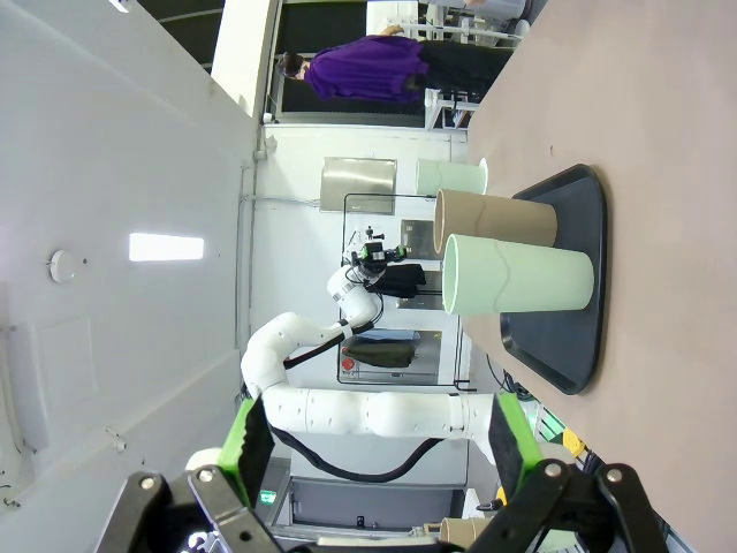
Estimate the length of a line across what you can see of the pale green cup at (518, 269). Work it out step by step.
Actual size ≈ 7.2 cm
Endpoints: (515, 311), (521, 244)
Size in the image = √((521 − 515)² + (311 − 244)²) = 67 px
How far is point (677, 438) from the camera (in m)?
0.248
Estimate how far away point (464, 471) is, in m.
4.199
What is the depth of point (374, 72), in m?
2.186
